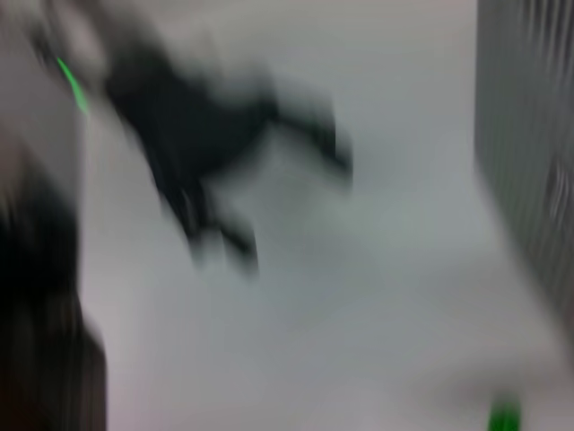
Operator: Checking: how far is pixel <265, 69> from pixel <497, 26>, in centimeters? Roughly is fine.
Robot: Around 29 cm.
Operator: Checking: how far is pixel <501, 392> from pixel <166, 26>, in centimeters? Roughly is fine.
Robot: Around 53 cm.
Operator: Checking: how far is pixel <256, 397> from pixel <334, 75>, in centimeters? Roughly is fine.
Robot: Around 31 cm.
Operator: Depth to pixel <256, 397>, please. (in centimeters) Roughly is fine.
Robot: Around 38 cm.
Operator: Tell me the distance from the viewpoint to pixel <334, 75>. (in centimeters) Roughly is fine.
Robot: Close to 53 cm.
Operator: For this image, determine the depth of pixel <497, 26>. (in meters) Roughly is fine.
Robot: Maybe 0.31 m.
